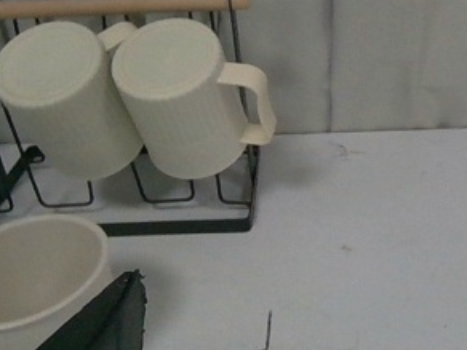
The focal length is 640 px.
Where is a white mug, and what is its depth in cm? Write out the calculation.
Location: (50, 72)
Edge pixels: (35, 28), (91, 177)
Size in pixels = sqrt((91 - 35)^2 + (177 - 28)^2) = 159 px
Physical size ≈ 11.5 cm
Depth = focal length * physical size / size in pixels = 640 * 11.5 / 159 = 46.3 cm
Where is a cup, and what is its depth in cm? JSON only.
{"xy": [23, 277], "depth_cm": 40.6}
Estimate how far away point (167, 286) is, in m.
0.468
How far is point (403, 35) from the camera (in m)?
0.572
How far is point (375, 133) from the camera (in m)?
0.648
